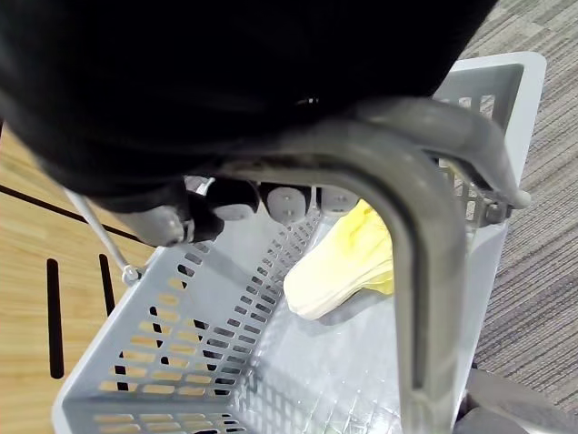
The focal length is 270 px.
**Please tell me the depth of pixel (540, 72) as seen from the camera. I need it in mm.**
168 millimetres

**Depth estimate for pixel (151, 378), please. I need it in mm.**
254 millimetres

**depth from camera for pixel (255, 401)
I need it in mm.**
313 millimetres

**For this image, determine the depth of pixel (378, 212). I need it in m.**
0.061 metres

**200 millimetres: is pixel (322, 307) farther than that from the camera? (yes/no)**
yes

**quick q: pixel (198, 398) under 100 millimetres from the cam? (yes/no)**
no

